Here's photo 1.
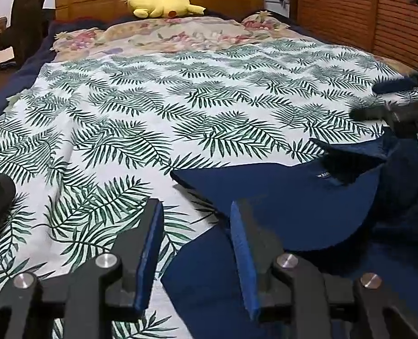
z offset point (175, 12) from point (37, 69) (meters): 0.61
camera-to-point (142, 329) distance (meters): 0.21
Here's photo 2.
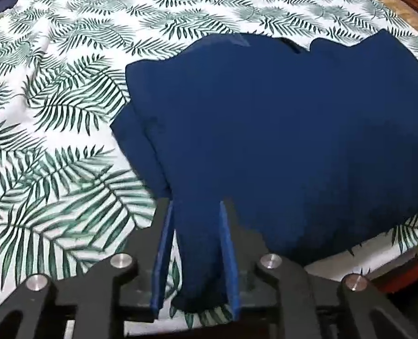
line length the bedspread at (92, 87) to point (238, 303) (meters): 0.36
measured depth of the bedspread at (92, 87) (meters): 0.35
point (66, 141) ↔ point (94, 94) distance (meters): 0.10
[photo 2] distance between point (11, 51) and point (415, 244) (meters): 0.73
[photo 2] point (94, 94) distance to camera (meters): 0.34
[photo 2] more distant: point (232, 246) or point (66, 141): point (66, 141)
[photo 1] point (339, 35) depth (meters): 1.26
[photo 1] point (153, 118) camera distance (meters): 0.55
